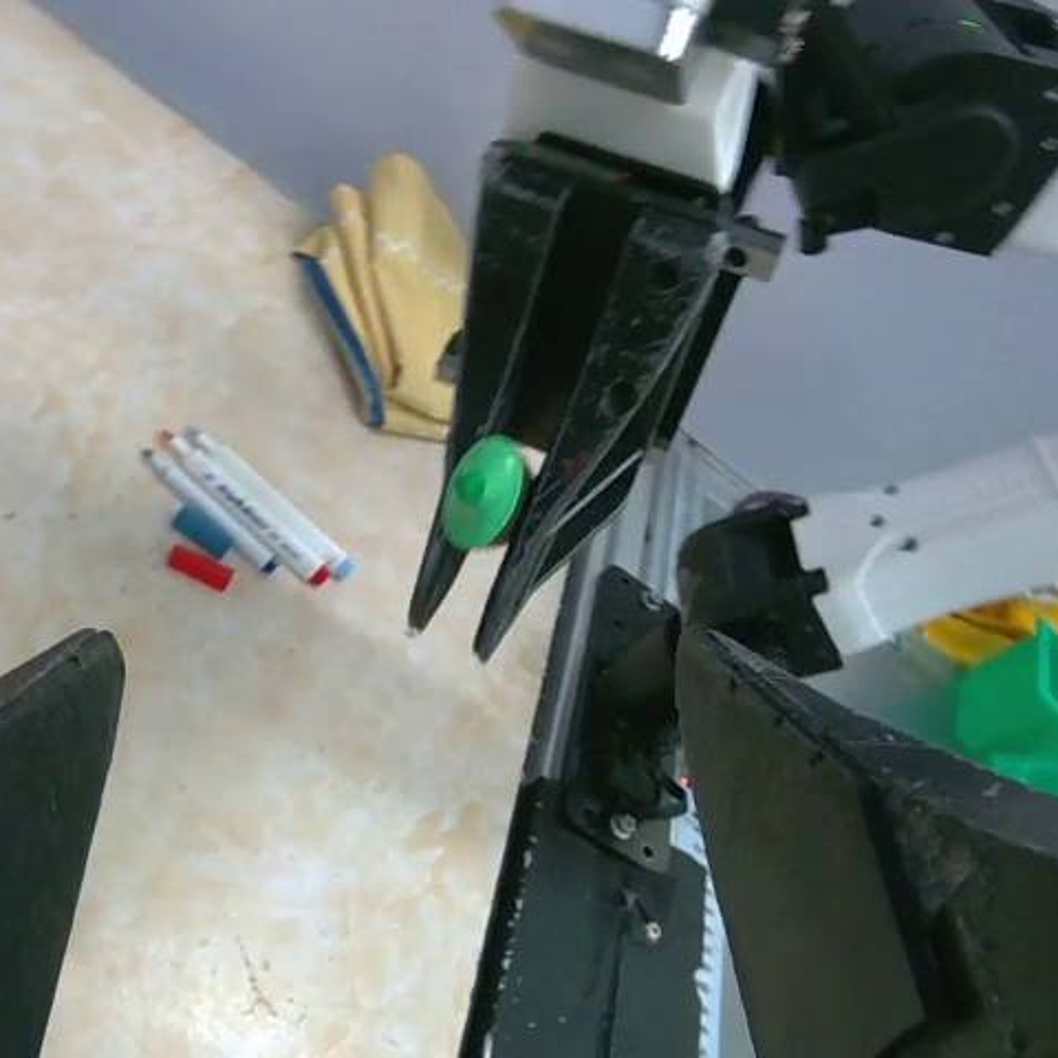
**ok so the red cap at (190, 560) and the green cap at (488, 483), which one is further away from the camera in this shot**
red cap

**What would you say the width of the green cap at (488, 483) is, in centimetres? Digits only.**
1.8

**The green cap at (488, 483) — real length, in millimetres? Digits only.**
30

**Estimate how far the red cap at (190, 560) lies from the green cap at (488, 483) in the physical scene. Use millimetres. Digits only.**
256

